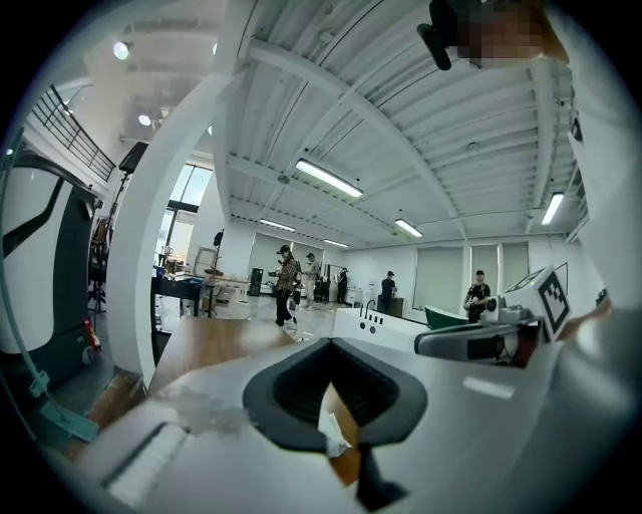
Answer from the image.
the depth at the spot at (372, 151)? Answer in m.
1.813
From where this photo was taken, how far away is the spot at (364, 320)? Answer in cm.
219.3
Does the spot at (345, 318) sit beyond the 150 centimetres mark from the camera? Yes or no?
Yes.
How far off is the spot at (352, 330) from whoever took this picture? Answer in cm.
233.8
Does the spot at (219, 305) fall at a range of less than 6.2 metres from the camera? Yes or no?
Yes.
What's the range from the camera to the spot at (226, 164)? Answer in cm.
205.6
